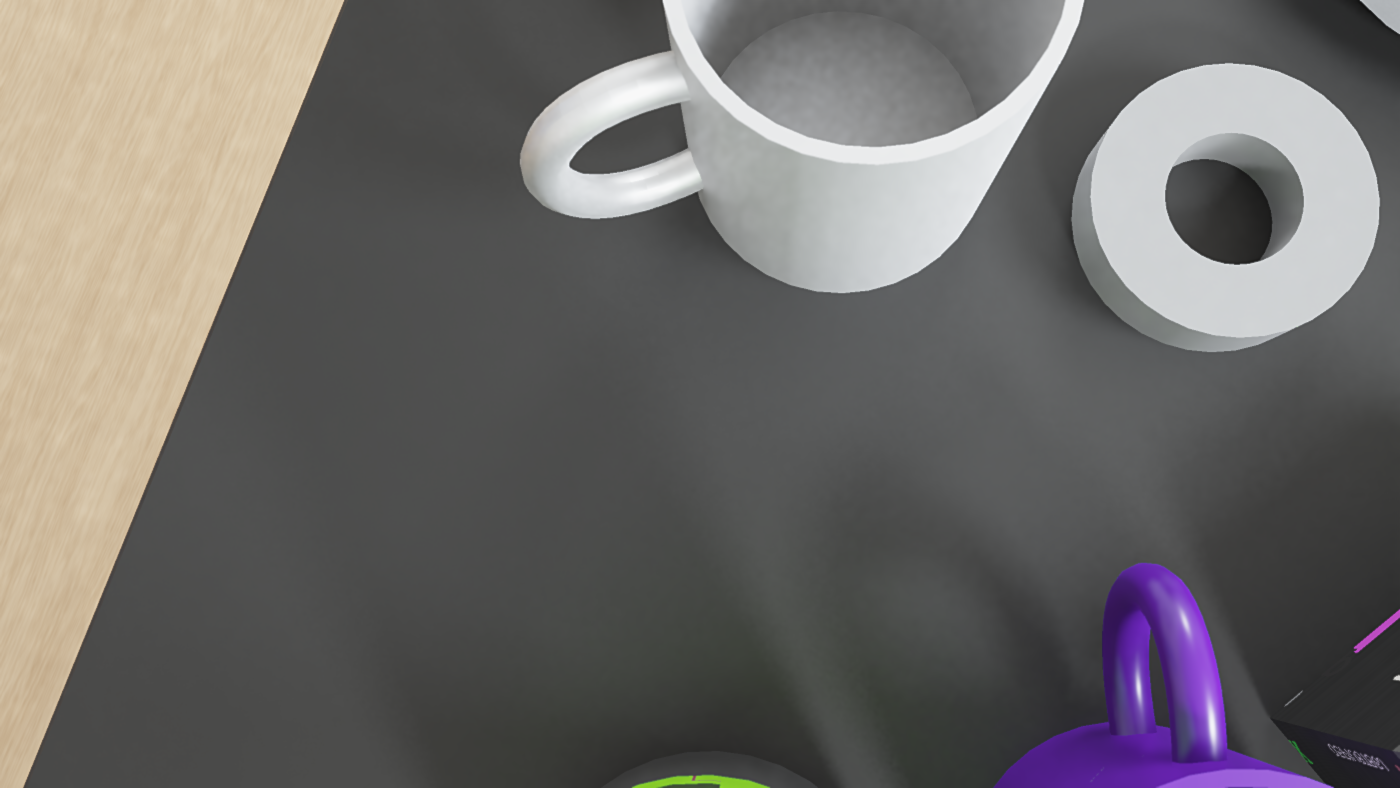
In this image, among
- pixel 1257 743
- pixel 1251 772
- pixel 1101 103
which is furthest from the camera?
pixel 1101 103

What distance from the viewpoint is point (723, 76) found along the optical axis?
1.076ft

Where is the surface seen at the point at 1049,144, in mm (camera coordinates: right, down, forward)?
(88, -63, 325)

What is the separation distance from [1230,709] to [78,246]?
1.087 m

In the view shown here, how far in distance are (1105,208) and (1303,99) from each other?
0.177 ft

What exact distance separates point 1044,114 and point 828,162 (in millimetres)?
124

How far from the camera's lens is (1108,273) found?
30.5 centimetres

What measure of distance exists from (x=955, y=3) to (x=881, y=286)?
0.069 metres

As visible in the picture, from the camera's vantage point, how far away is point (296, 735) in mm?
313

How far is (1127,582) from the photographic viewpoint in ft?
0.865

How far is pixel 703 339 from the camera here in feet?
1.058

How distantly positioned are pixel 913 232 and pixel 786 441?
0.068 m

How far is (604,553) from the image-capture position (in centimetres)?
31.6

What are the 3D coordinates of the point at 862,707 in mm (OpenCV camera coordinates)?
(39, 75, 308)

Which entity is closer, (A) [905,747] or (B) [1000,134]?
(B) [1000,134]

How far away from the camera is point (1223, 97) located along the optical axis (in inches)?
12.02

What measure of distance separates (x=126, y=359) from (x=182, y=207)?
14.2cm

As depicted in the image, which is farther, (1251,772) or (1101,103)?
(1101,103)

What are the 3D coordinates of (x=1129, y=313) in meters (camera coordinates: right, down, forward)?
(0.104, -0.019, 0.311)

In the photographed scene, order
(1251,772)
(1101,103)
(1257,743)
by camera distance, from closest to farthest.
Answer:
(1251,772)
(1257,743)
(1101,103)

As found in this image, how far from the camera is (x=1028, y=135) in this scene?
0.326 metres

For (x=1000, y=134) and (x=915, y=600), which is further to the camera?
(x=915, y=600)

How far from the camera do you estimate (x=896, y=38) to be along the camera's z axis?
0.327 meters
